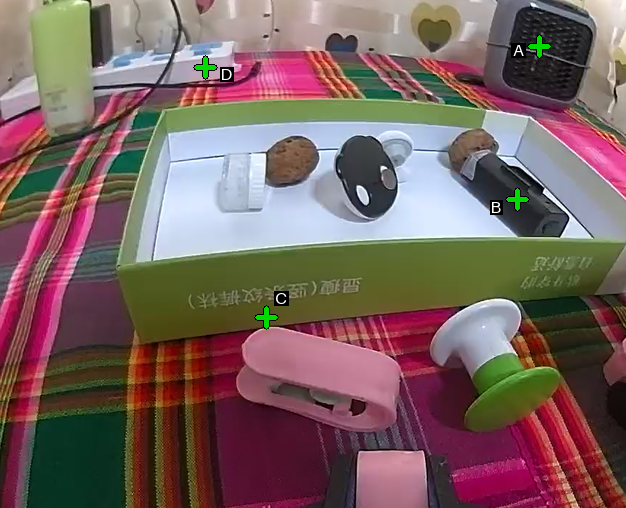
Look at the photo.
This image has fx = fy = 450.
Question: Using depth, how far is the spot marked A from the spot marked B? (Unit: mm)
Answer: 294

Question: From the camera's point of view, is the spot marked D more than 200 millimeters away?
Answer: yes

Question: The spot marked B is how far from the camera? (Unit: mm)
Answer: 218

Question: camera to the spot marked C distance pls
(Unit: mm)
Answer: 156

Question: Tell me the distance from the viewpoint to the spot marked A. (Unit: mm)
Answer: 397

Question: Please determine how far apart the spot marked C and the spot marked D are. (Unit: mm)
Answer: 337

